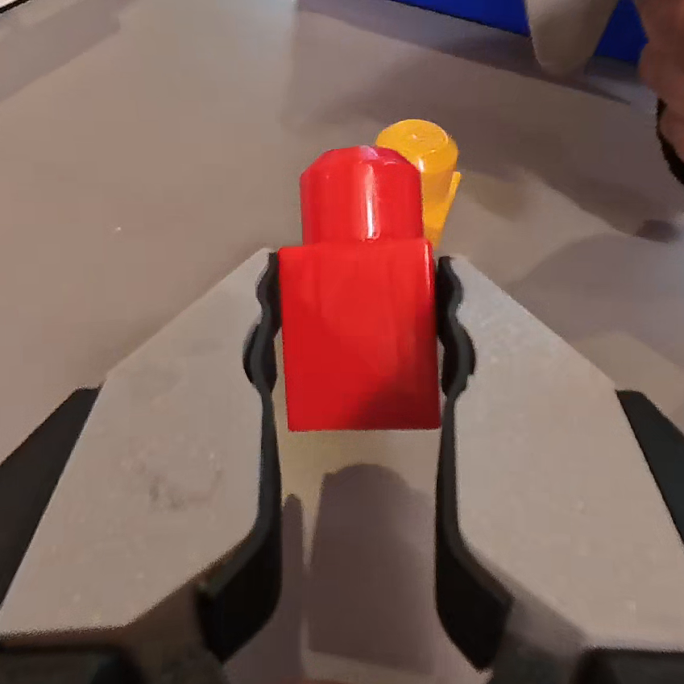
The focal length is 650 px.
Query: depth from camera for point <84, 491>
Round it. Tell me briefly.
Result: Around 8 cm.
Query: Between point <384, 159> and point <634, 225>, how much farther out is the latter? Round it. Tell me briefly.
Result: About 14 cm further away.
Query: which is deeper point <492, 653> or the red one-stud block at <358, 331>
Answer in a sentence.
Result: The red one-stud block at <358, 331> lies farther out.
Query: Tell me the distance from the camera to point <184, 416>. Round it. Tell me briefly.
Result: Depth: 9 cm.
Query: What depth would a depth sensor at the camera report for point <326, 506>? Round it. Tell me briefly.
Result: 19 cm or so.
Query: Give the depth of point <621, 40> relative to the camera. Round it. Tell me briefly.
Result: 34 cm, roughly.
